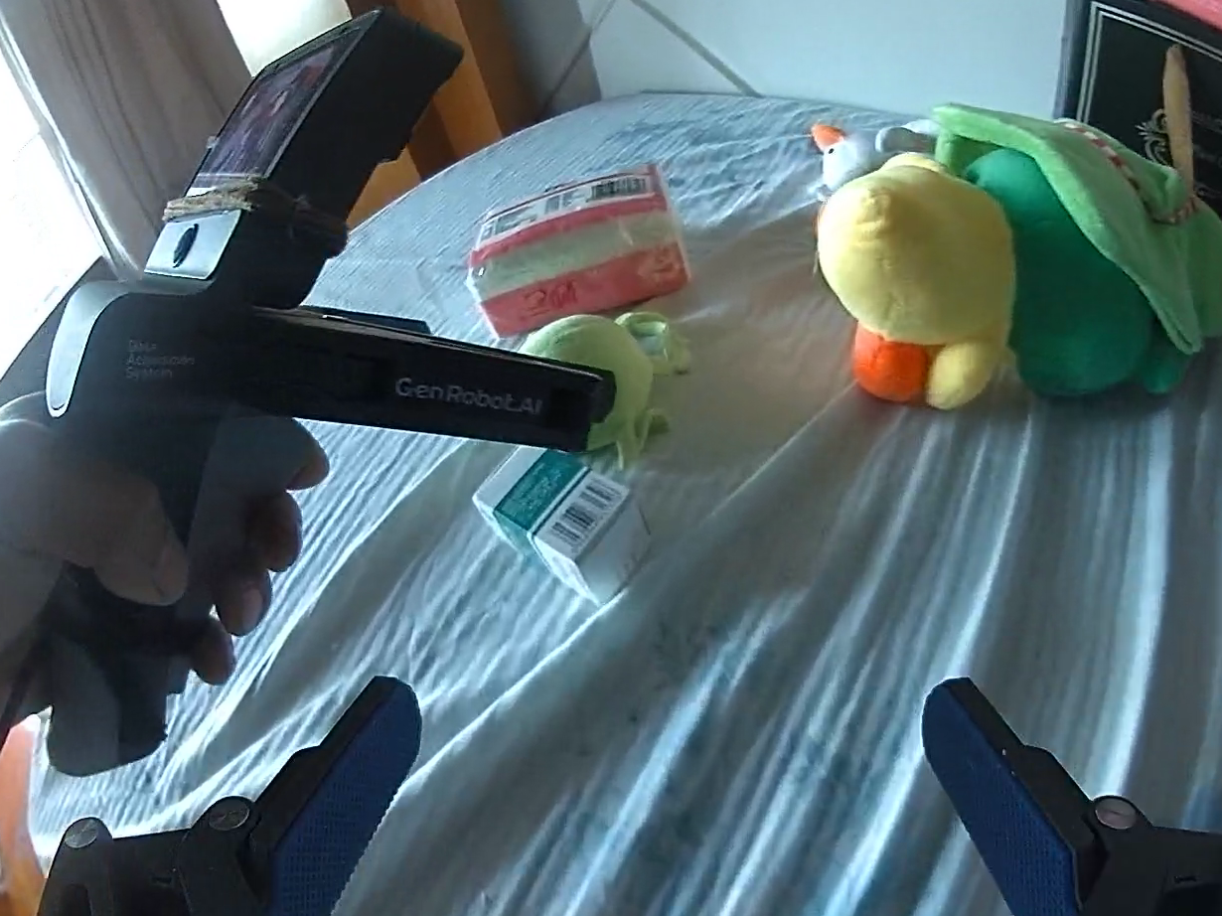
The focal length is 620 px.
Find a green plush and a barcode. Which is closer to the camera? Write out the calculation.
Green plush: at (604, 347), depth ≈ 26.0 cm
Barcode: at (587, 509), depth ≈ 22.3 cm
Depths: 22.3 < 26.0
Closer to the camera: barcode
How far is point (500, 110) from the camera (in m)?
0.566
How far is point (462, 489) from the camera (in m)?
0.285
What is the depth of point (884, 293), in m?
0.212
